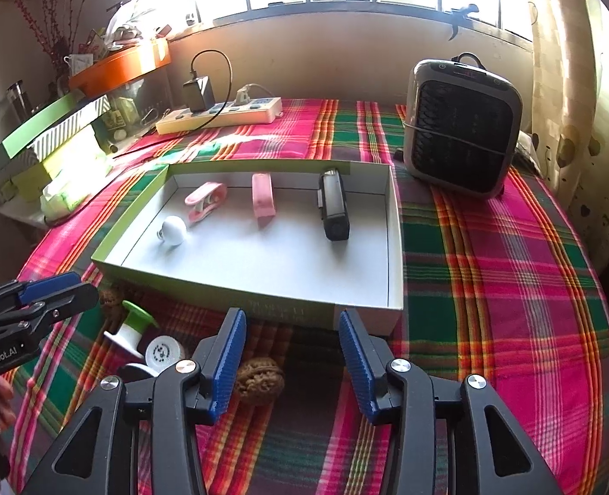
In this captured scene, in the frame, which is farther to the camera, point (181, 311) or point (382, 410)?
point (181, 311)

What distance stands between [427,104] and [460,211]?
0.109 m

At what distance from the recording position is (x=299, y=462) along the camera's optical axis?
4.35 inches

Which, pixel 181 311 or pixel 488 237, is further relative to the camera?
pixel 488 237

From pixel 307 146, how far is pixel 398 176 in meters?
0.127

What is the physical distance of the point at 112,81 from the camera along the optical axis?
0.377 m

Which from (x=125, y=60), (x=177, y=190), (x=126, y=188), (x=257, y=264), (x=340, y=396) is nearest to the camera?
(x=340, y=396)

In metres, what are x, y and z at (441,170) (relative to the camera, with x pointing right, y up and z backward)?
(0.139, 0.077, -0.235)

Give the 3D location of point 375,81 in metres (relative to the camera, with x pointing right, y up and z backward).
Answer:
(0.158, 0.358, -0.478)

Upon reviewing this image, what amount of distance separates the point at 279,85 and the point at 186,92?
0.226 m

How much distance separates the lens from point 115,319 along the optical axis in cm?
16.2

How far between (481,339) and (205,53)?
2.409 ft

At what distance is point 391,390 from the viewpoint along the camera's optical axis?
72 millimetres

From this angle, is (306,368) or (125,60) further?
(125,60)

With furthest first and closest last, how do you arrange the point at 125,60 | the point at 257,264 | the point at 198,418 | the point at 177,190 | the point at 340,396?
1. the point at 125,60
2. the point at 177,190
3. the point at 257,264
4. the point at 340,396
5. the point at 198,418

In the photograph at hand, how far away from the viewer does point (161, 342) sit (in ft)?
0.475

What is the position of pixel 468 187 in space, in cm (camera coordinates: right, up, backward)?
(16.7, 6.1, -22.7)

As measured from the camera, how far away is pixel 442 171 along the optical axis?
0.768ft

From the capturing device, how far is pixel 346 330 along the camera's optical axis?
110mm

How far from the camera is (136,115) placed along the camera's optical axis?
0.484 m

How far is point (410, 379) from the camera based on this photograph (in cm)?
7.1

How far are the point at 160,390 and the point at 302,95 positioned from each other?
61.8 cm

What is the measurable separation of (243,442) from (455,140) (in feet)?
0.947
